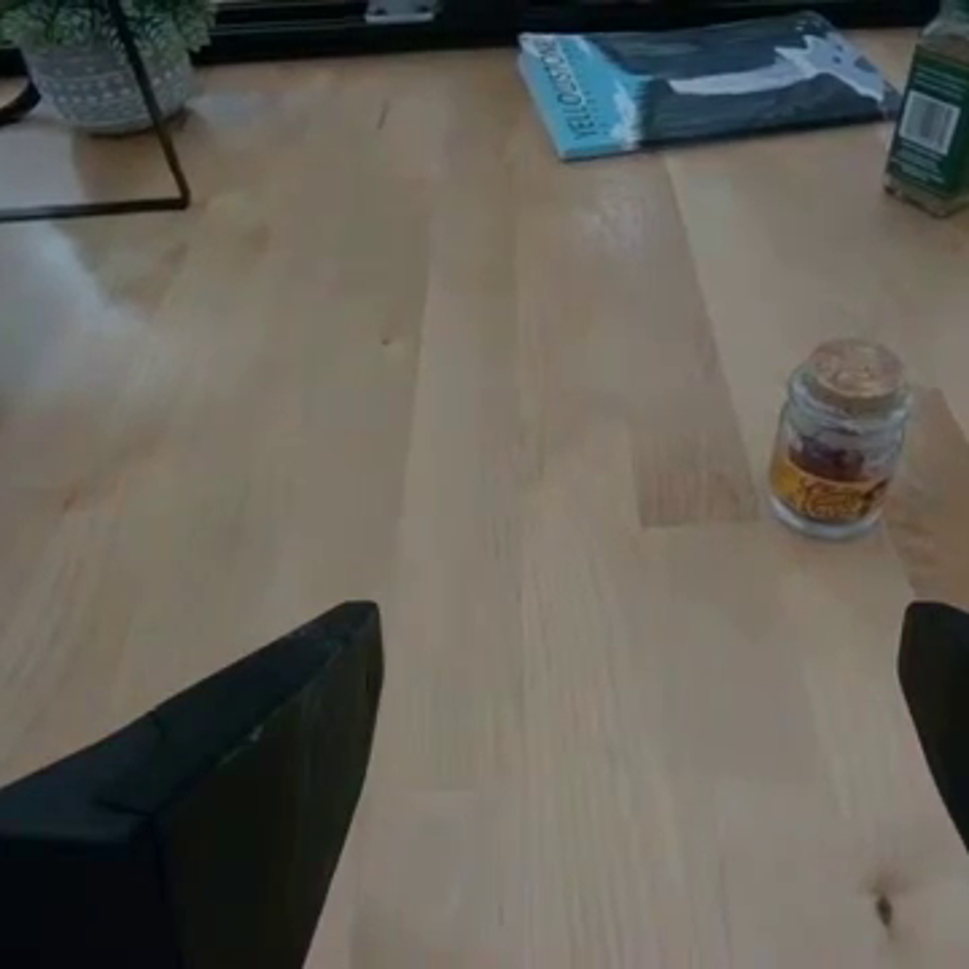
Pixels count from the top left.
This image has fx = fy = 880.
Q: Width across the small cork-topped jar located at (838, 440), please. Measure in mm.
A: About 38 mm.
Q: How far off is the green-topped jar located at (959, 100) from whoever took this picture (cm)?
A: About 41.0 cm.
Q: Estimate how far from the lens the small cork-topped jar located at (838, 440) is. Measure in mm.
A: About 270 mm.
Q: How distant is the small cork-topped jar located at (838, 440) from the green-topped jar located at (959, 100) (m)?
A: About 0.243 m.
